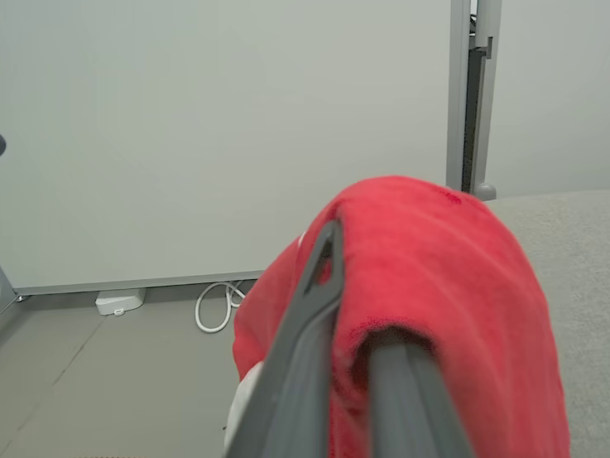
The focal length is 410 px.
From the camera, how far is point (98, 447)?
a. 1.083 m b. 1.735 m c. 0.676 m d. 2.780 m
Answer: c. 0.676 m
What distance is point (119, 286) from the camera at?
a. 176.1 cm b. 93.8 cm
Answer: b. 93.8 cm
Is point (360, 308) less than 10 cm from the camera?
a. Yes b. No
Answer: a. Yes
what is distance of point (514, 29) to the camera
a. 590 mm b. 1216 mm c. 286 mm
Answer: a. 590 mm
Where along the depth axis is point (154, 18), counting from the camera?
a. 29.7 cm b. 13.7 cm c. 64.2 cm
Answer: c. 64.2 cm
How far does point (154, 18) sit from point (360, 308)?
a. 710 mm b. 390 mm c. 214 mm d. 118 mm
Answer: a. 710 mm
